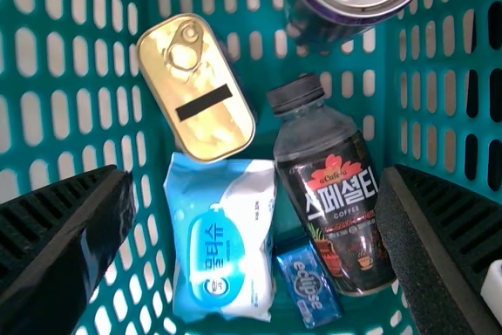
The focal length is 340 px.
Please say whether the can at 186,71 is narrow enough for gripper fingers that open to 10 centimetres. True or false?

true

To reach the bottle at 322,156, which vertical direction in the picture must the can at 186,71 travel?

down

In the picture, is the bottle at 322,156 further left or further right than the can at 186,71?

right

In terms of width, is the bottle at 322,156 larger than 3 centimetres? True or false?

true

